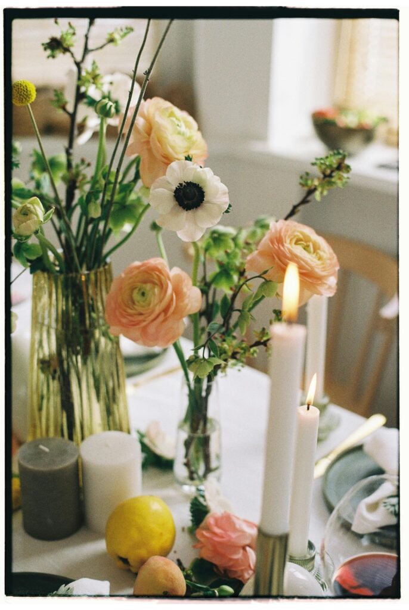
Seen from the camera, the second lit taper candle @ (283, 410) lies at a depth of 60.9 centimetres.
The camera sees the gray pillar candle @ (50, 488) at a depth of 95.0 centimetres.
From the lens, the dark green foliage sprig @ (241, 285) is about 88.2 centimetres away.
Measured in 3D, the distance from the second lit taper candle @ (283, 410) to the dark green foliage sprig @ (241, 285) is 28.6 centimetres.
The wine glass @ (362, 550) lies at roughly 88.5 centimetres from the camera.
